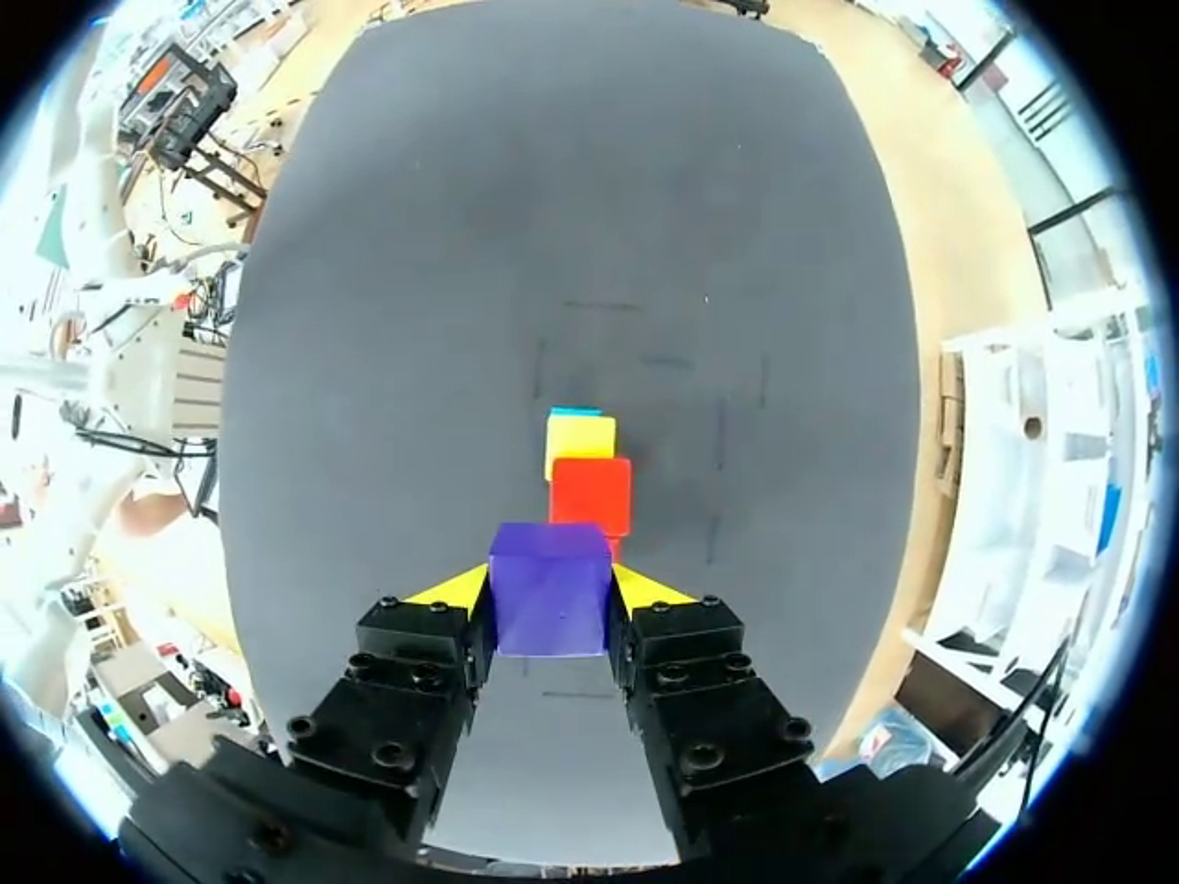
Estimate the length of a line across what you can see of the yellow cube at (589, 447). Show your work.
Actual span ≈ 3.1 cm
Endpoints: (545, 446), (615, 449)
Apparent span = √((615 - 545)² + (449 - 446)²) = 70 px
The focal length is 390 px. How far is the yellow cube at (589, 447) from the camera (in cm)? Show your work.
Distance from the camera = focal length × actual span / apparent span = 390 × 3.1 / 70 = 17.3 cm
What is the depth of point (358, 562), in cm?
27.2
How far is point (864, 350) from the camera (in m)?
0.246
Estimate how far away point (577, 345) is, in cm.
26.2
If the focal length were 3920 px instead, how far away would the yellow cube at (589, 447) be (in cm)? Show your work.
Distance from the camera = focal length × actual span / apparent span = 3920 × 3.1 / 70 = 173.6 cm
